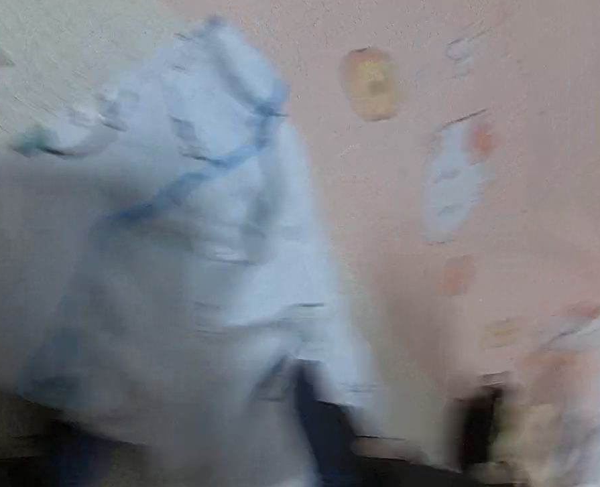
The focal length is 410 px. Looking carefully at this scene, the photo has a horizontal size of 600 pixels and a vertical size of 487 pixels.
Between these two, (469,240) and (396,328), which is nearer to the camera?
(396,328)

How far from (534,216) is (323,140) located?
0.456 m

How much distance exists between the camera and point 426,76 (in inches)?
14.26

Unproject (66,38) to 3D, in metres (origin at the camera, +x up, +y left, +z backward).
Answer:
(0.069, 0.072, -0.107)

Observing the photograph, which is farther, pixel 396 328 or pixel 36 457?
pixel 396 328

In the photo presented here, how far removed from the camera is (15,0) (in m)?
0.090

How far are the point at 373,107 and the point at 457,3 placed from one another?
0.160 meters

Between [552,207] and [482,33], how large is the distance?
0.315 m

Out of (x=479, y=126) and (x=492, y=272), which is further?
(x=492, y=272)

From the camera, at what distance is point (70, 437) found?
80 mm

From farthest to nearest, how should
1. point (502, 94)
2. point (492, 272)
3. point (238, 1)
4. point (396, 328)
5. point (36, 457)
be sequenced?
point (492, 272) → point (502, 94) → point (396, 328) → point (238, 1) → point (36, 457)

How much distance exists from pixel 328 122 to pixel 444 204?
0.232 meters

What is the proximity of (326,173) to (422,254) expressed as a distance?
0.216 meters

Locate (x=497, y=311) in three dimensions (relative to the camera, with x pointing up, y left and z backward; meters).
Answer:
(-0.108, -0.340, -0.637)

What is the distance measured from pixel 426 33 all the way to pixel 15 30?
35.5 centimetres

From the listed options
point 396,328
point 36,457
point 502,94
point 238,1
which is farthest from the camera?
point 502,94

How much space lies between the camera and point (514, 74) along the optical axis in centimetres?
40.1

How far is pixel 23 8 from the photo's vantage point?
0.093 m

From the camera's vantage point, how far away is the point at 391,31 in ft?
1.079

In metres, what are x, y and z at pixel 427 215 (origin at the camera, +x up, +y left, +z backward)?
(0.030, -0.138, -0.429)

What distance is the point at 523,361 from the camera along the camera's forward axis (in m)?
0.682

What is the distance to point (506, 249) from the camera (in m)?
0.574

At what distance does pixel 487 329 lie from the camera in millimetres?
643
